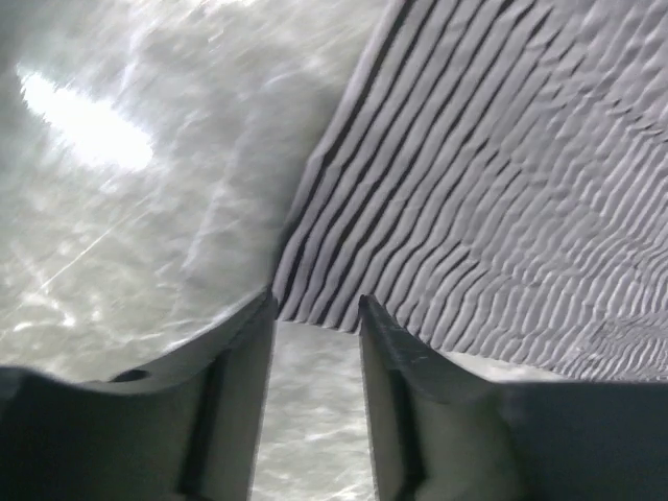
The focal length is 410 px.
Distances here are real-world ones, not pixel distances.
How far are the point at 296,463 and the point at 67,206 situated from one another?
213mm

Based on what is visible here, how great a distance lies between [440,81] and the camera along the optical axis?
0.593 feet

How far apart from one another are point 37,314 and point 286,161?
0.132 meters

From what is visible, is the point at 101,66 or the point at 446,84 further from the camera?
the point at 446,84

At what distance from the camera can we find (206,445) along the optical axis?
7.2 cm

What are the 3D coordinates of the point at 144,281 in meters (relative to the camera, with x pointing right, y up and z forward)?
(-0.087, -0.013, 0.188)

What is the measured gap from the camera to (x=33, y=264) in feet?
0.562

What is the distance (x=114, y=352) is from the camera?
0.657ft

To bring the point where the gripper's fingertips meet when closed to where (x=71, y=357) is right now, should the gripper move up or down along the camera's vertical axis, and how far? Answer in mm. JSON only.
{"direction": "down", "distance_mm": 33}

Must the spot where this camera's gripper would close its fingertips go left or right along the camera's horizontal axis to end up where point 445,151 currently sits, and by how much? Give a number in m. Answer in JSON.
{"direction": "right", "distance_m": 0.060}

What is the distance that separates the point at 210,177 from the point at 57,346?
11.0 cm

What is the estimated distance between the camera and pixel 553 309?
26.7cm

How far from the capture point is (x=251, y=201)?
0.602ft

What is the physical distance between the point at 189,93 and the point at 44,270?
0.099 meters

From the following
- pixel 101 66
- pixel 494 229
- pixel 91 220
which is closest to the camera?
pixel 101 66

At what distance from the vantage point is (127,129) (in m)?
0.157

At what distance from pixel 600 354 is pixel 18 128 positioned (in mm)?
373

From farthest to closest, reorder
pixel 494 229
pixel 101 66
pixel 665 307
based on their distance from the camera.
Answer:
pixel 665 307
pixel 494 229
pixel 101 66

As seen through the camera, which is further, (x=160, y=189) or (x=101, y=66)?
(x=160, y=189)

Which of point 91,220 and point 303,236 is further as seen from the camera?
point 303,236

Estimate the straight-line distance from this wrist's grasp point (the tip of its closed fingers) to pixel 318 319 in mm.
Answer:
76

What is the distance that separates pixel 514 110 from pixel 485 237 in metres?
0.067

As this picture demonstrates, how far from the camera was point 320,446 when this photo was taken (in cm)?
27.3

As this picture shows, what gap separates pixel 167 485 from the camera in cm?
6.3

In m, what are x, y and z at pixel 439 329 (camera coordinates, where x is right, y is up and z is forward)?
(0.065, -0.046, 0.247)

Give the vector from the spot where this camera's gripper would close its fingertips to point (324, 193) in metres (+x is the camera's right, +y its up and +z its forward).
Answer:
(0.002, 0.045, 0.041)

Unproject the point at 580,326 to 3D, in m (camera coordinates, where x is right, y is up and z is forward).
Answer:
(0.173, -0.051, 0.283)
